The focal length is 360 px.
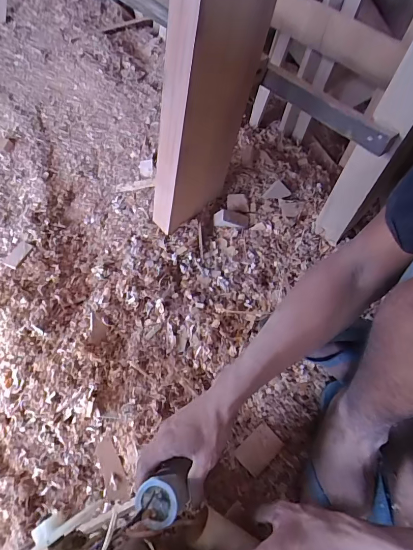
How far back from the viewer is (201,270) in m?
0.628

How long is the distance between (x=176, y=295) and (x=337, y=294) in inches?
11.07

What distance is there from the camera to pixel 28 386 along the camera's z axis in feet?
1.728

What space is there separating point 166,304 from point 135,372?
118 millimetres

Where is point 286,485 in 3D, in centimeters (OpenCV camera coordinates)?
(11.2, 29.5, 50.3)

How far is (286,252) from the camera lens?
25.06 inches

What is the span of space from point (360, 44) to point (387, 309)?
1.605 feet

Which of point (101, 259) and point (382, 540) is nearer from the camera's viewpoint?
point (382, 540)

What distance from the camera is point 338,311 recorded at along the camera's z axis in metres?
0.413

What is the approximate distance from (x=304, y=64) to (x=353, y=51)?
0.092m

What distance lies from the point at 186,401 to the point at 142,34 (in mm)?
842

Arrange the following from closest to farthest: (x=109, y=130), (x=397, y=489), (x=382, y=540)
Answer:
1. (x=382, y=540)
2. (x=397, y=489)
3. (x=109, y=130)

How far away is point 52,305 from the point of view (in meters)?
0.573

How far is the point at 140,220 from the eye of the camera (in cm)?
65.8

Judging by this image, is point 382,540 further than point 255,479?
No

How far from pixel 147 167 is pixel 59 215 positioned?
19.3cm

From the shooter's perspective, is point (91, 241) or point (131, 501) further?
point (91, 241)

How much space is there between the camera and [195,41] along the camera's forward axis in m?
0.383

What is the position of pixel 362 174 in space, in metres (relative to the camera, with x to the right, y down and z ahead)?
(0.220, -0.142, 0.507)

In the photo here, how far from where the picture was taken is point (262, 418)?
534 millimetres

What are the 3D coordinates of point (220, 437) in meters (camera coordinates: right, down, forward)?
(0.016, 0.191, 0.421)

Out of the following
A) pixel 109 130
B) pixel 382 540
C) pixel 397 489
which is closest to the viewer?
pixel 382 540

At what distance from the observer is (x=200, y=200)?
0.638 m
